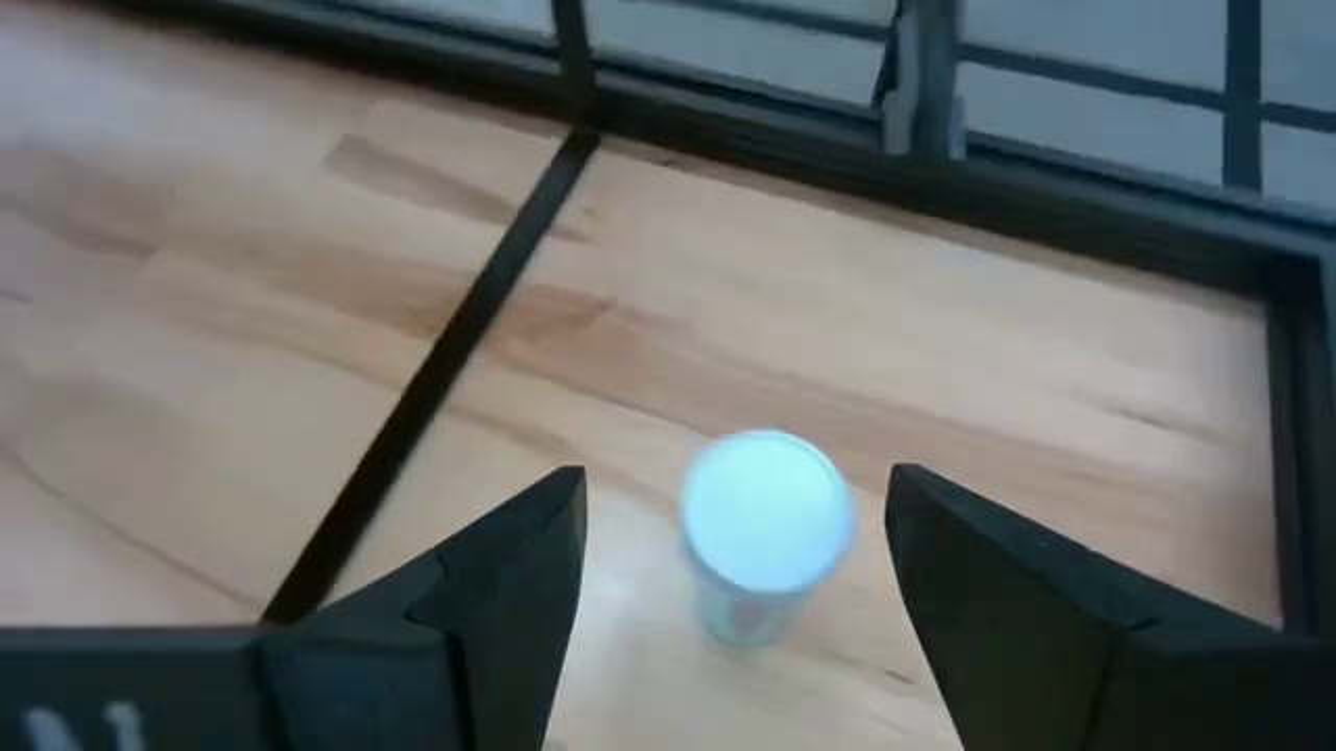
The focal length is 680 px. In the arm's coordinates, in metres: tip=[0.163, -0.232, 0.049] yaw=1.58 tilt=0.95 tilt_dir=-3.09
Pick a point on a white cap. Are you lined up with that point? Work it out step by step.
White cap: at (767, 503)
Going straight down, the gripper lands at: (739, 493)
Gap right in the picture ≈ 0.004 m
Gap up in the picture ≈ -0.004 m
Picture right, in the arm's axes = (cos(yaw), sin(yaw)) = (cos(1.58), sin(1.58)) = (-0.009, 1.000)
Picture up, in the arm's axes = (-sin(yaw), cos(yaw)) = (-1.000, -0.009)
Move = gap right * picture right + gap up * picture up = 0.004 * (-0.009, 1.000) + (-0.004) * (-1.000, -0.009) = (0.004, 0.004) m
Target = tip + move = (0.163, -0.232) + (0.004, 0.004) = (0.167, -0.228) m
Length of the move = sqrt(0.004^2 + 0.004^2) = 0.006 m
Lined up (within 0.02 m)? 0.006 < 0.02, so yes
